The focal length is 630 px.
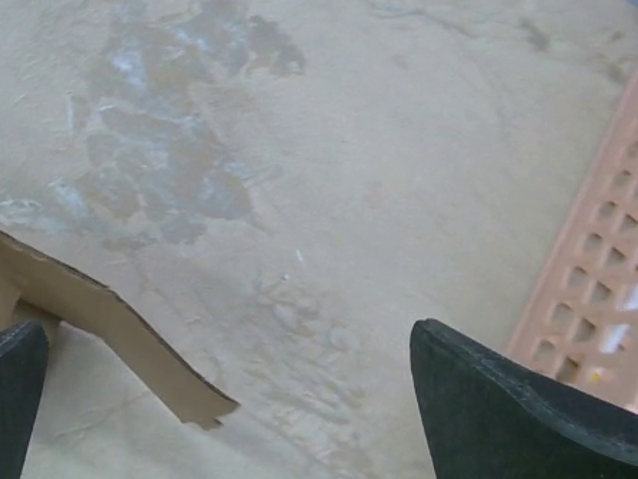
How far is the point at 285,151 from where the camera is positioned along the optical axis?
0.31 metres

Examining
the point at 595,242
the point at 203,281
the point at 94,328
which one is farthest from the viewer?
the point at 595,242

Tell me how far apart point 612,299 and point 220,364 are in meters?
0.17

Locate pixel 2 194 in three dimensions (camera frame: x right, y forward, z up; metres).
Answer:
(-0.136, 0.253, 0.019)

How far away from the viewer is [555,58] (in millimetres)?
387

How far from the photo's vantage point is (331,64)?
33.0 centimetres

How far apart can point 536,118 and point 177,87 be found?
202 mm

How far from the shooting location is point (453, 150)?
34.4cm

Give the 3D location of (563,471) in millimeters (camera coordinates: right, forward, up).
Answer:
(32, 85, -31)

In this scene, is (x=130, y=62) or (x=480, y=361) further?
(x=130, y=62)

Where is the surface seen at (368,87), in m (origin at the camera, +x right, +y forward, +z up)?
(0.024, 0.335, 0.079)

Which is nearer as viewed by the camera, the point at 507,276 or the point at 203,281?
the point at 203,281

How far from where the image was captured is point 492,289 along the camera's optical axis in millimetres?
331

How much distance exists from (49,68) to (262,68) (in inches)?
4.03

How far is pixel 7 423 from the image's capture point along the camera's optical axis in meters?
0.12

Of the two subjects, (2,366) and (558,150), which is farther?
(558,150)

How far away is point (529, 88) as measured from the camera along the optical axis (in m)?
0.37

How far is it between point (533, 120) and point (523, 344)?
0.13m

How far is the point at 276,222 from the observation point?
0.30 metres

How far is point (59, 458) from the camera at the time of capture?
0.773 ft

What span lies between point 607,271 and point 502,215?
0.207ft

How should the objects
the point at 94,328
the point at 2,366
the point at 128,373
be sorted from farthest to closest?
the point at 128,373 → the point at 94,328 → the point at 2,366

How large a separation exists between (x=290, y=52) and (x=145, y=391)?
0.18 m
